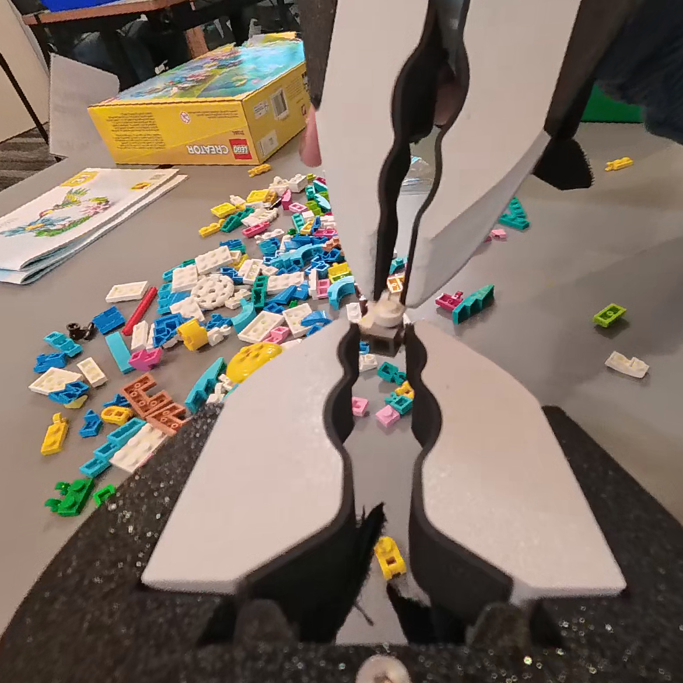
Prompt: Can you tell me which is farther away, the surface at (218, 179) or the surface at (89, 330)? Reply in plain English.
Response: The surface at (218, 179) is the farther one.

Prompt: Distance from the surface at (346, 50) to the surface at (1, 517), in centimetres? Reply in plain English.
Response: They're about 22.9 cm apart.

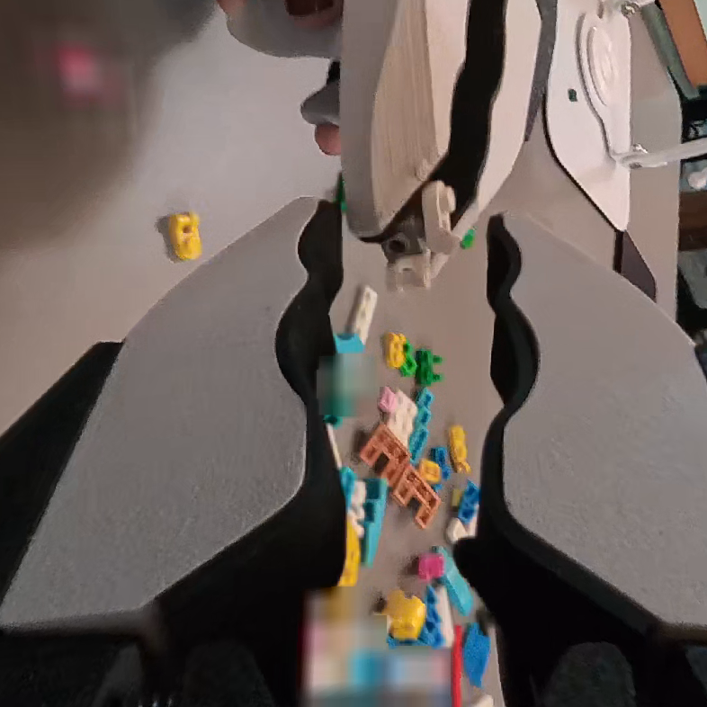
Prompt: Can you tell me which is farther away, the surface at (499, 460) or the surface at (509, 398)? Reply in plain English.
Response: The surface at (509, 398) is the farther one.

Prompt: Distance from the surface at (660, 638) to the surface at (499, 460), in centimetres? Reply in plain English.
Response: They're about 2.2 cm apart.

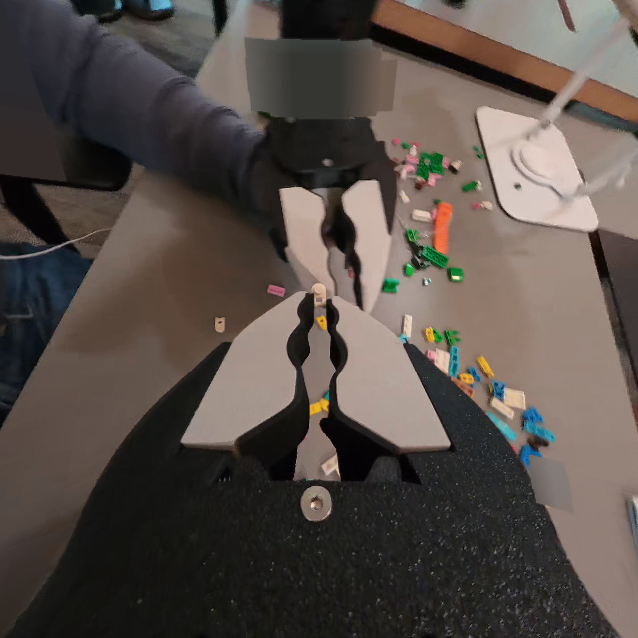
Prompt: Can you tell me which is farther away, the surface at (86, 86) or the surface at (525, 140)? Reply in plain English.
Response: The surface at (525, 140) is the farther one.

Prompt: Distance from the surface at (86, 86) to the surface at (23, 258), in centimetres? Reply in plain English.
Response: They're about 24.3 cm apart.

